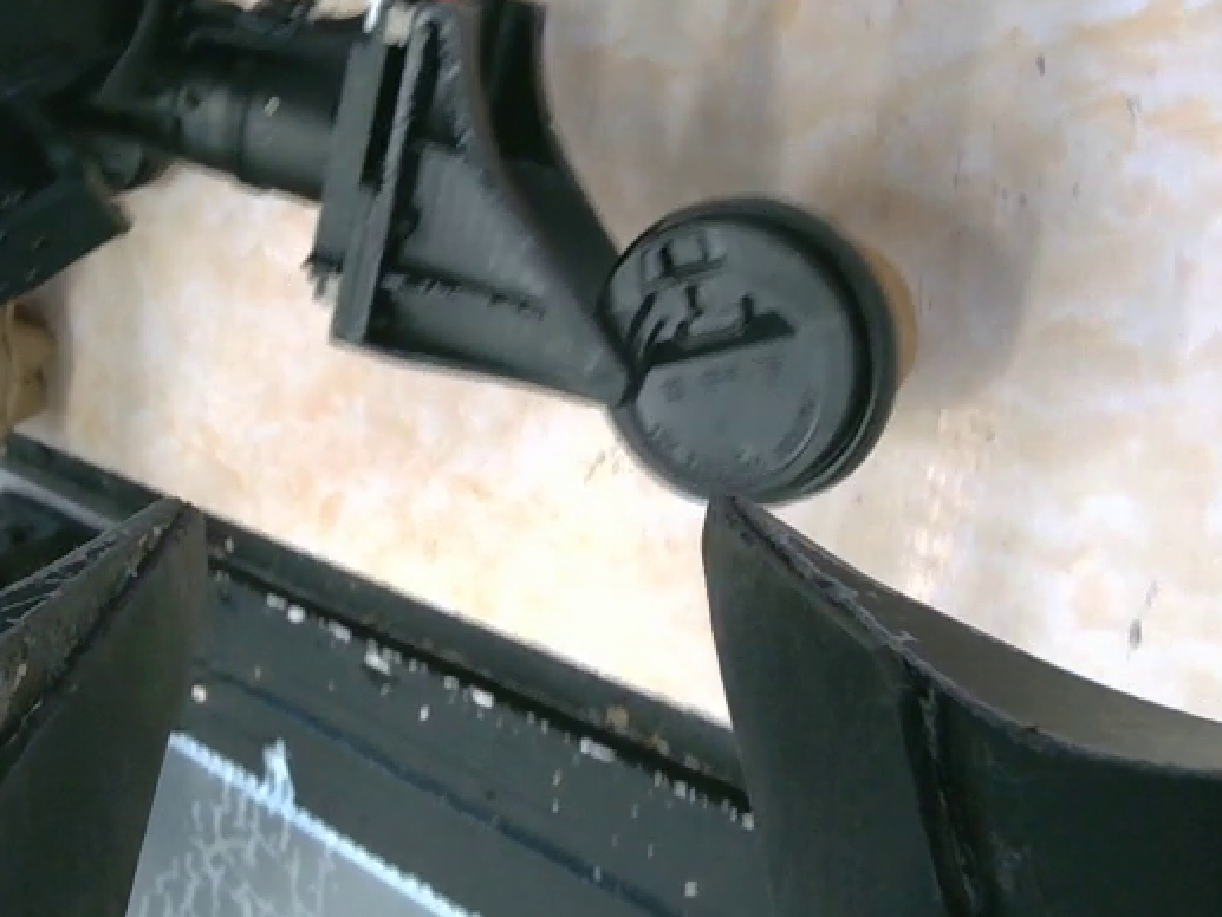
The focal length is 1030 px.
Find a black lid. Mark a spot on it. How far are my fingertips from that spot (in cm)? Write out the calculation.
Where the fingertips would meet: pixel (453, 510), depth ~ 14.9 cm
Black lid: pixel (748, 303), depth ~ 27.8 cm
Ahead = object depth - fingertip depth = 27.8 - 14.9 = 12.9 cm
Right of the fingertips ~ 7.7 cm
Down from the fingertips ~ -3.8 cm
Distance = sqrt(ahead**2 + right**2 + down**2) = sqrt(12.9**2 + 7.7**2 + (-3.8)**2) = 15.5 cm
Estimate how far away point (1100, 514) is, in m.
0.322
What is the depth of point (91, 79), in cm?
30.7
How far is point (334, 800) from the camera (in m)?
0.550
